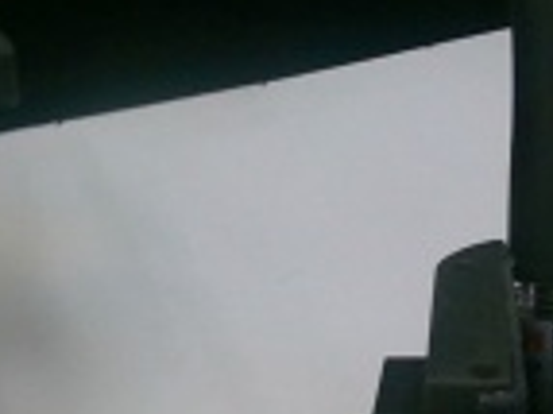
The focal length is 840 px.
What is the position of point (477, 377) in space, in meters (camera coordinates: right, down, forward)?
(0.018, 0.015, 0.073)

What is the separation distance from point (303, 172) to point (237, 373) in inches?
6.15

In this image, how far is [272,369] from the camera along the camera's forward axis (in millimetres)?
373

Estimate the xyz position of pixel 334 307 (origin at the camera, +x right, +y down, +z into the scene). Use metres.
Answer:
(0.028, 0.048, 0.401)

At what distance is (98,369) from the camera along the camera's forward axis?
38.4 centimetres

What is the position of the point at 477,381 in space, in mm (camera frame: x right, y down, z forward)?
(18, 15, 72)

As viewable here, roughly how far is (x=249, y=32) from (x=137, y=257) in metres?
0.642

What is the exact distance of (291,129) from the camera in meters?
0.532

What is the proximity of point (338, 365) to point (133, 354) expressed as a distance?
0.090 metres

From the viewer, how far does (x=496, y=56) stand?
0.591 meters

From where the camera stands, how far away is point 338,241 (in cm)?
44.1

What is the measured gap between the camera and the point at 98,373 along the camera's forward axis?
0.382 meters

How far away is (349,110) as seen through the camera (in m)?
0.547

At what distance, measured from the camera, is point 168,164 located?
1.672 feet

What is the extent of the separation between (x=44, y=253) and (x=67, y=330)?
0.198 feet

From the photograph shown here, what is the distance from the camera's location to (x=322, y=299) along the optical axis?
0.405m

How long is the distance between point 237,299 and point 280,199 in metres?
0.083
